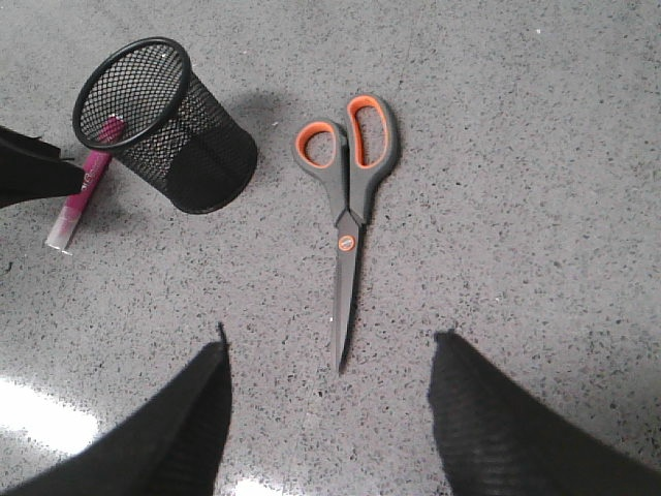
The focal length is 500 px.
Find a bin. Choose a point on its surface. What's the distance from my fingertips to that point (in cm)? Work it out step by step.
Where the fingertips would meet: at (337, 374), depth ~ 11.7 cm
Bin: at (170, 123), depth ~ 31.2 cm
Ahead = object depth - fingertip depth = 31.2 - 11.7 = 19.5 cm
Right of the fingertips ~ -10.1 cm
Down from the fingertips ~ -10.2 cm
Straight-line distance = sqrt(ahead**2 + right**2 + down**2) = sqrt(19.5**2 + (-10.1)**2 + (-10.2)**2) = 24.2 cm
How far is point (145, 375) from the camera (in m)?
0.346
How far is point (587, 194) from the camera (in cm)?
29.1
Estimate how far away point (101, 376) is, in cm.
35.9
